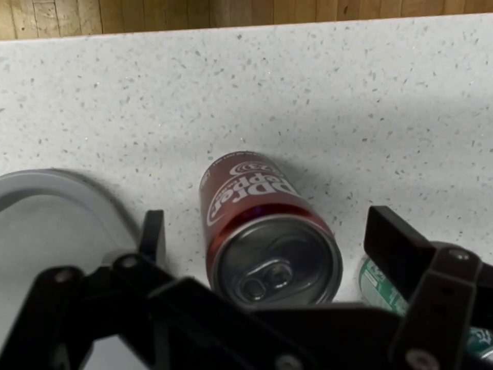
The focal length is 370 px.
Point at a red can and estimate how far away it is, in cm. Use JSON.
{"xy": [272, 255], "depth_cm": 15.3}
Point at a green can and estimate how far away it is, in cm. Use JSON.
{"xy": [382, 296], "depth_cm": 23.7}
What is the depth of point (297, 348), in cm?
7.2
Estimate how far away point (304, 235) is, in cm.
15.1
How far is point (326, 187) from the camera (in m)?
0.253
